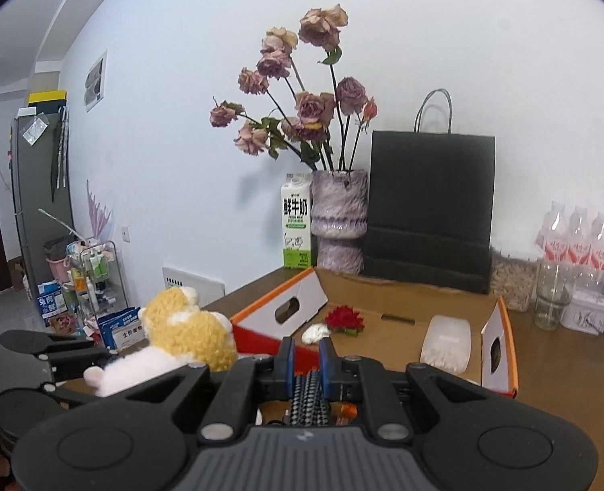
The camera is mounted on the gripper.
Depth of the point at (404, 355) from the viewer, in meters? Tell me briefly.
From where the picture was taken, the point at (404, 355) is about 0.388 m away.

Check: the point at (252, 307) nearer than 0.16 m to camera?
No.

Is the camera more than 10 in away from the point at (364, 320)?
Yes.

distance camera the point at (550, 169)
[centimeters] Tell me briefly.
The point at (550, 169) is at a depth of 46.6 cm.

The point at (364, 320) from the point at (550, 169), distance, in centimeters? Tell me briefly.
Measured in 3D, the distance from the point at (364, 320) to the point at (550, 169) is 52.5 cm.

